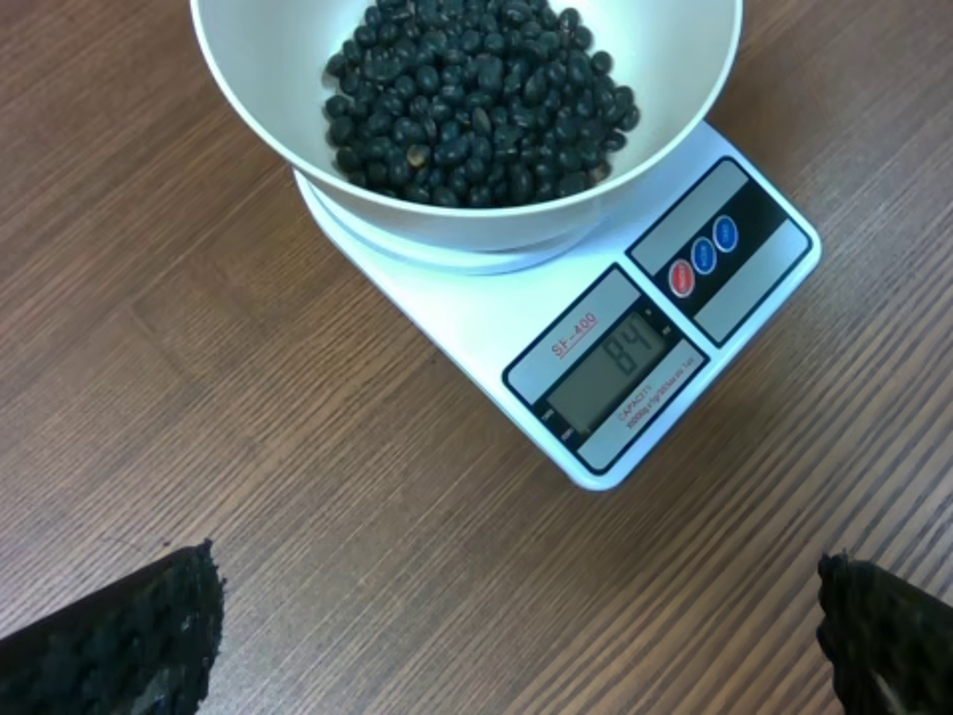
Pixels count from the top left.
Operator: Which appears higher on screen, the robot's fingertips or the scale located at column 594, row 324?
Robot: the scale located at column 594, row 324
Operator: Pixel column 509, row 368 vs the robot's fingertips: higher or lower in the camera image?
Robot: higher
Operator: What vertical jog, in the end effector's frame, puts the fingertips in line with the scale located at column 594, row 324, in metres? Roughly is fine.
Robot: down: 0.03 metres
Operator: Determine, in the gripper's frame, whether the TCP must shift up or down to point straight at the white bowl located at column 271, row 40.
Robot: up
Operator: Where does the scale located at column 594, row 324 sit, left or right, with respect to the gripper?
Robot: right
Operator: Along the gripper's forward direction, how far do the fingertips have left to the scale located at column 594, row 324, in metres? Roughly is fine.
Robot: about 0.17 metres
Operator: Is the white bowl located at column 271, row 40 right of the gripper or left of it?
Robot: left
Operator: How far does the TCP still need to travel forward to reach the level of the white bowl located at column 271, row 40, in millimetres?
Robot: about 177 millimetres
